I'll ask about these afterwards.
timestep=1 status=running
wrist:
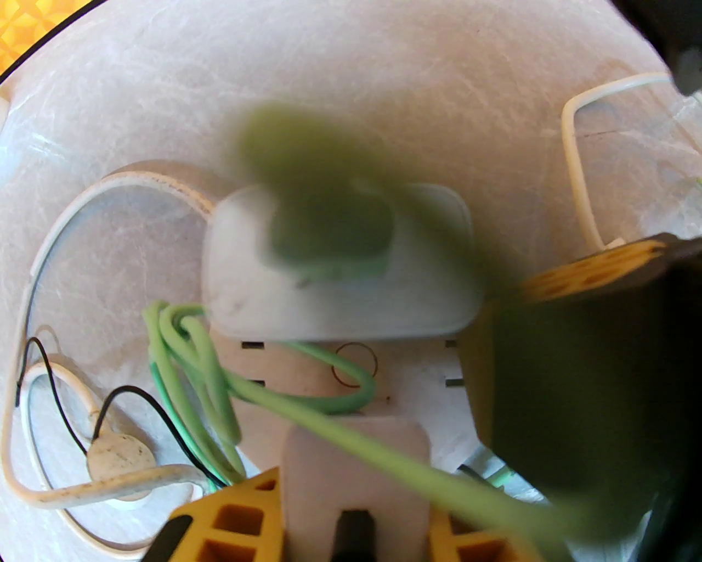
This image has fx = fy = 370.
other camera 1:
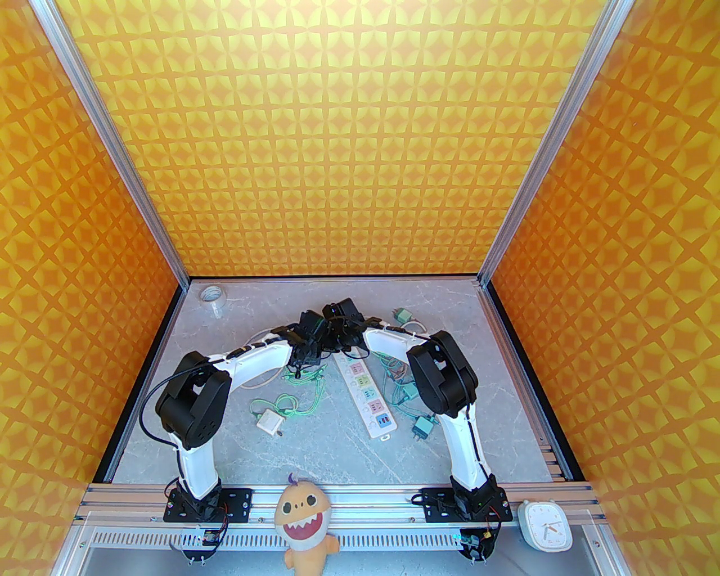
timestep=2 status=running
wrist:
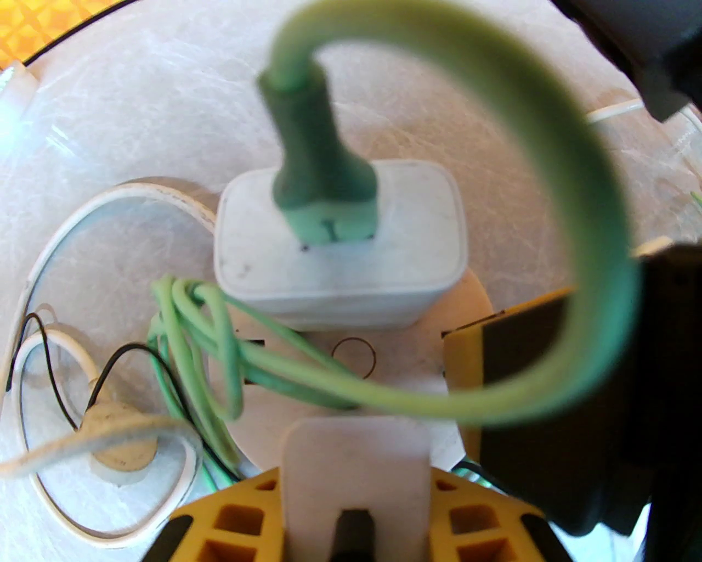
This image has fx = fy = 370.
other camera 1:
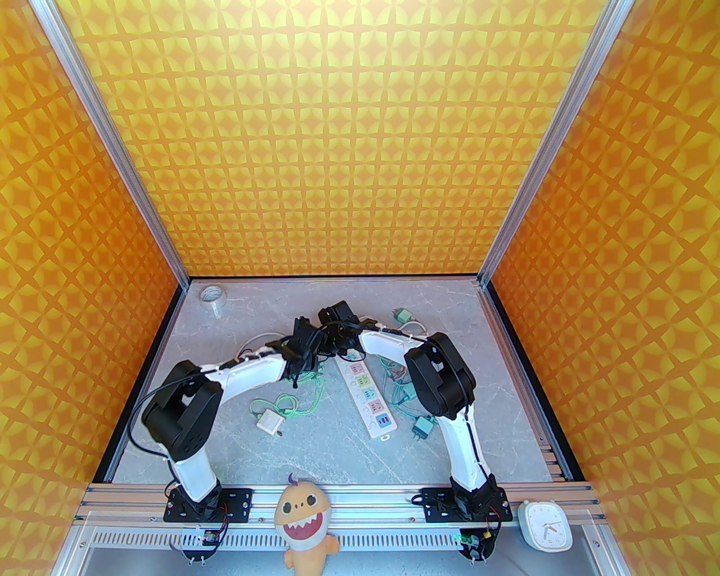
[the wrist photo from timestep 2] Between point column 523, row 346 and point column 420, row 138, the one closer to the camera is point column 523, row 346.
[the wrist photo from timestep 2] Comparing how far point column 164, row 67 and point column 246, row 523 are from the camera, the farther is point column 164, row 67.
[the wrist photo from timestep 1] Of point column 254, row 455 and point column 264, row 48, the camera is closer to point column 254, row 455.
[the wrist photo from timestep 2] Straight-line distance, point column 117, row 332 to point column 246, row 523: thirteen centimetres.
